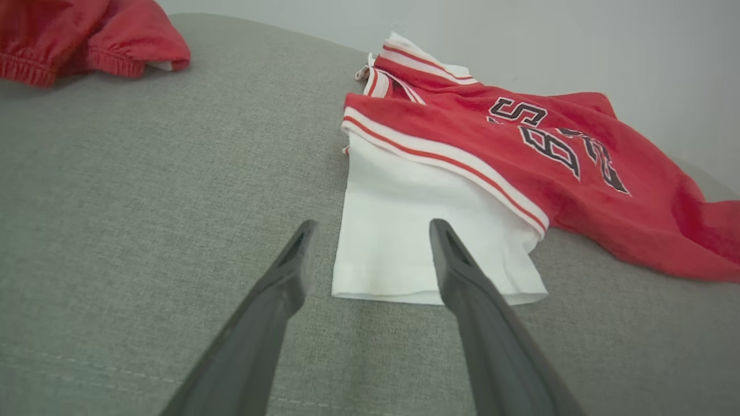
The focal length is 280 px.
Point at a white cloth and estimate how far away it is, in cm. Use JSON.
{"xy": [404, 192], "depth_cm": 17.7}
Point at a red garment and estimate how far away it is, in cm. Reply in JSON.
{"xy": [65, 36], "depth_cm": 17.8}
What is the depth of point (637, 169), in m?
0.298
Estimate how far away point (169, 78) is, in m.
0.223
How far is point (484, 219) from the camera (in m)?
0.180
